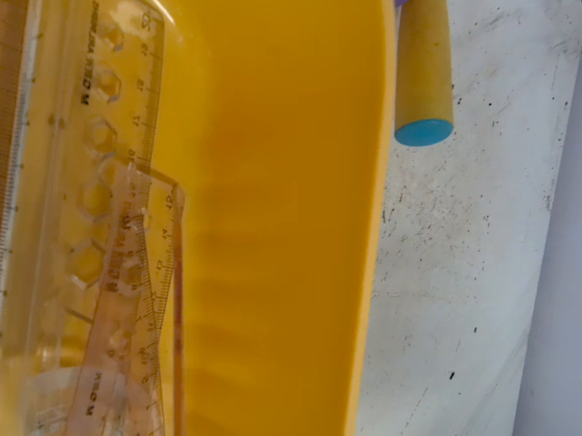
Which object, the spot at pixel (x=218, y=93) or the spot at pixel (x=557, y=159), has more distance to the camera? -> The spot at pixel (x=557, y=159)
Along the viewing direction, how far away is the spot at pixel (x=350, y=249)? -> 5.5 inches
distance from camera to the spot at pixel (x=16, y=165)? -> 4.2 inches
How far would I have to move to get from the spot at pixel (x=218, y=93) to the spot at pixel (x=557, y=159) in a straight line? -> 23.3 inches
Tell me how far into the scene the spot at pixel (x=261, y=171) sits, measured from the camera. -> 6.0 inches
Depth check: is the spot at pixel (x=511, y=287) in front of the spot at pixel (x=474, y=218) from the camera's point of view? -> Nope
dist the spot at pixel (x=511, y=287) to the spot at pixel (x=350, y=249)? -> 18.2 inches
